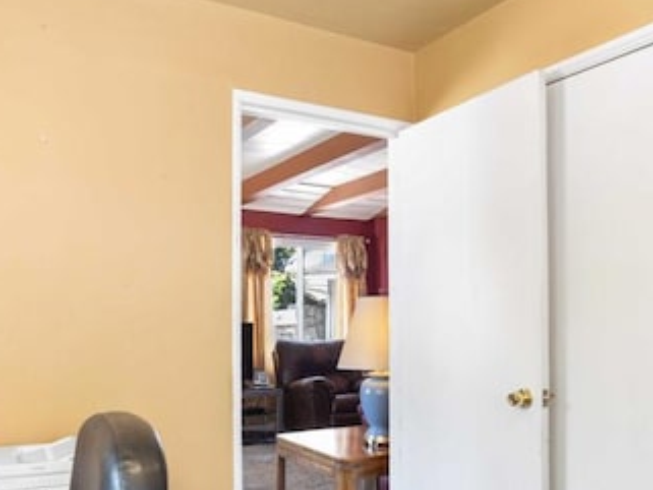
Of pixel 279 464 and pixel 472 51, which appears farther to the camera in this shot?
pixel 279 464

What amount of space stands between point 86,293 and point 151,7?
3.65ft

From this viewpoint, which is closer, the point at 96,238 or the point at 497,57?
the point at 96,238

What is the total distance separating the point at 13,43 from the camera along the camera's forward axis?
2248 millimetres

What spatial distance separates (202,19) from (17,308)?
132cm

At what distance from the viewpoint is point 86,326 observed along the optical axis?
2.27 m

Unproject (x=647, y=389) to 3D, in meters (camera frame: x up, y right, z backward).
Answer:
(-0.46, 1.00, -2.03)

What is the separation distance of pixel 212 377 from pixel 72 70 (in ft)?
4.07

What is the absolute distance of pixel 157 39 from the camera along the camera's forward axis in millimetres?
2525

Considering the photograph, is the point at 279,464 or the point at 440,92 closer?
the point at 440,92

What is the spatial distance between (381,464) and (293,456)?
58 centimetres

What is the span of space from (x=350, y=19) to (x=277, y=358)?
4486 mm

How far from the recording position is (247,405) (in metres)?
6.44

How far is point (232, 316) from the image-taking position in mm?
2566

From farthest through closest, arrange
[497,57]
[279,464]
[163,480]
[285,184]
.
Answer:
[285,184] → [279,464] → [497,57] → [163,480]

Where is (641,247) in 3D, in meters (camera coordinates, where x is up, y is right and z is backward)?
(-0.01, 0.99, -2.09)

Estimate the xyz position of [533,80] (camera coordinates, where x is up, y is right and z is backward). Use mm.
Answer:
(553, 705, -2322)

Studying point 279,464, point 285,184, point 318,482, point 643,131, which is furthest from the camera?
point 285,184

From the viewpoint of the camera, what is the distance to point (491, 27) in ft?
9.13

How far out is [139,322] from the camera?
238 cm

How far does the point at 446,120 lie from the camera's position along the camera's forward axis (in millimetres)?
2728

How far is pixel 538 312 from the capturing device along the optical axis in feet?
7.34

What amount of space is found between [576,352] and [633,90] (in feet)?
2.87
